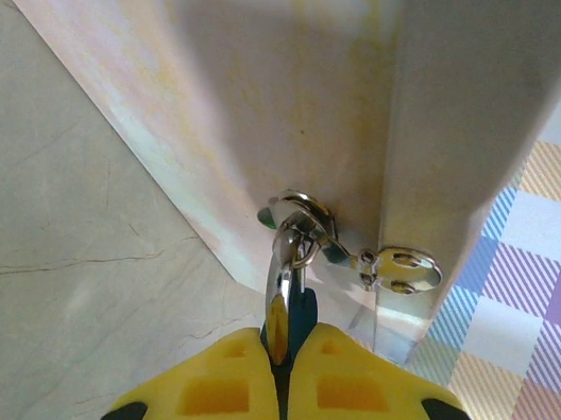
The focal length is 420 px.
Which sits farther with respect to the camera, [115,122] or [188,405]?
[115,122]

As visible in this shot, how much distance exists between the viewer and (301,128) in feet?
0.226

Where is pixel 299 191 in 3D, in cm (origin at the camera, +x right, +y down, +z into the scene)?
(0.4, -0.4, 8.7)

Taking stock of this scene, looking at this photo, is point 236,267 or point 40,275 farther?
point 236,267

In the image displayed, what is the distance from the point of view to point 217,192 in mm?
111

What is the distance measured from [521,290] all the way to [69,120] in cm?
68.6

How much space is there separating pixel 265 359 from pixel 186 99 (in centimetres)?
5.0

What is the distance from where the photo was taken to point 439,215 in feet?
0.229

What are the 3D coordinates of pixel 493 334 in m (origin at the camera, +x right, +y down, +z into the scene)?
(0.317, 0.186, 0.624)

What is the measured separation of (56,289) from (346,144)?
3.28 inches

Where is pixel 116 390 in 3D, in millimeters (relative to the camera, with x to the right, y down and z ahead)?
(-57, 63, 145)

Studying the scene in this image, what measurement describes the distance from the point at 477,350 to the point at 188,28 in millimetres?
685

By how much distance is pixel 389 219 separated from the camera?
78 mm

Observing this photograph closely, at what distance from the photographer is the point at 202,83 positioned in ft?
0.234

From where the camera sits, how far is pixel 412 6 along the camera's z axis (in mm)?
42

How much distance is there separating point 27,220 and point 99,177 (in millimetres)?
20

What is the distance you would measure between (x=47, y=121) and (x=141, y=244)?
53 millimetres

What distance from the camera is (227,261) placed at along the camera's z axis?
175 mm

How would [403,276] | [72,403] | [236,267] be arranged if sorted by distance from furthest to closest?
[236,267] → [72,403] → [403,276]

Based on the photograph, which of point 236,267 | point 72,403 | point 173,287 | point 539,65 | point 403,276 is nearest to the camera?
point 539,65

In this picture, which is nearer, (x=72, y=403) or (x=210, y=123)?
(x=210, y=123)

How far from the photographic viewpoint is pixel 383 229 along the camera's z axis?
82mm

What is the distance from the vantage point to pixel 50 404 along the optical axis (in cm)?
11.8
